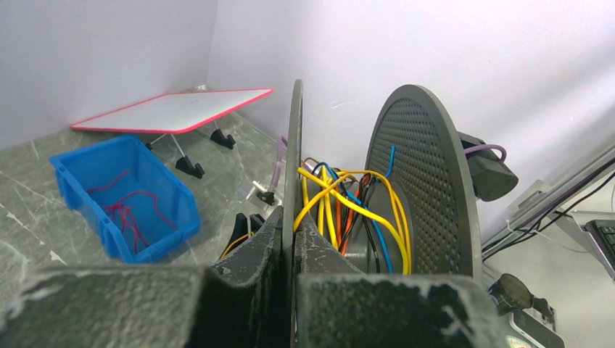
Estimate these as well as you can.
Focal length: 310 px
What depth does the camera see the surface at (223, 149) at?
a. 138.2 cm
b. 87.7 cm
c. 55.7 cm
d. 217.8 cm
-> b
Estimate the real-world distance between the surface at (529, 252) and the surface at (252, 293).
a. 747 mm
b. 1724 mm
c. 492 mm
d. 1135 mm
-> d
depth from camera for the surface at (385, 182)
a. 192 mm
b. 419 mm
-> a
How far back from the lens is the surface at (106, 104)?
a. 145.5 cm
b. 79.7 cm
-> b
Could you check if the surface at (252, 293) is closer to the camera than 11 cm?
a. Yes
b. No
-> a
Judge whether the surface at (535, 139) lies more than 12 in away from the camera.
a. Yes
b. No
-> a
